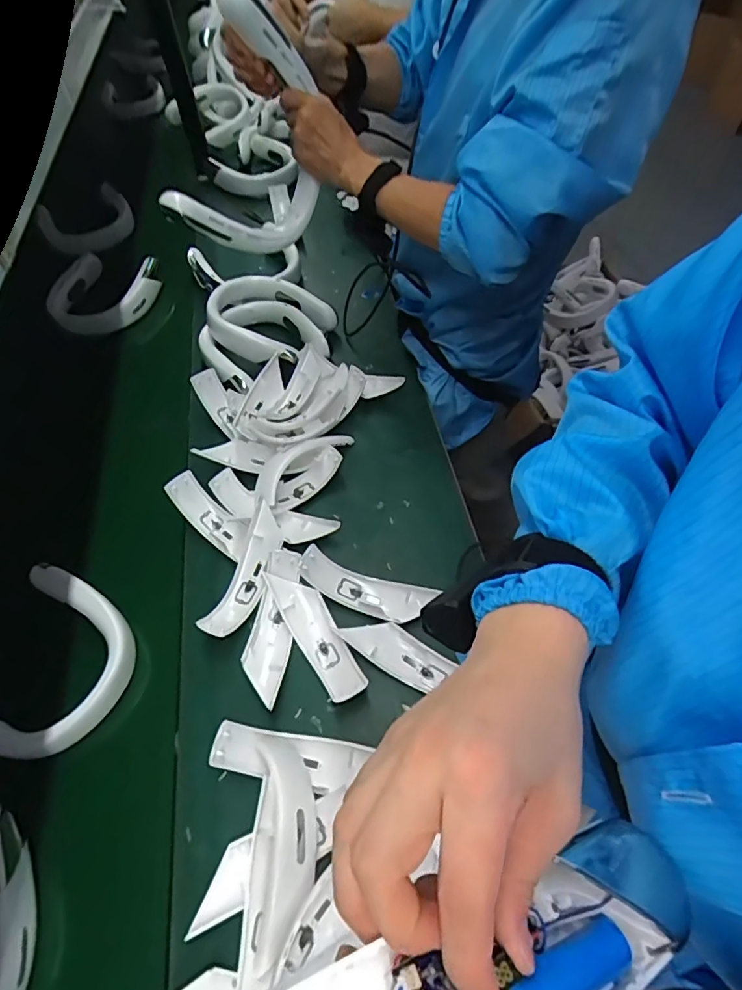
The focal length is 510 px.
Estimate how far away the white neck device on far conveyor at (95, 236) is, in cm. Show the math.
Edges: (44, 237), (131, 208)
Actual size ≈ 21.1 cm
Apparent size = √((131 - 44)² + (237 - 208)²) = 92 px
Distance = focal length × actual size / apparent size = 510 × 21.1 / 92 = 117.0 cm
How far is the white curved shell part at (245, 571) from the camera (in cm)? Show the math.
Edges: (272, 511), (209, 635)
Actual size ≈ 17.4 cm
Apparent size = √((272 - 209)² + (635 - 511)²) = 139 px
Distance = focal length × actual size / apparent size = 510 × 17.4 / 139 = 63.8 cm
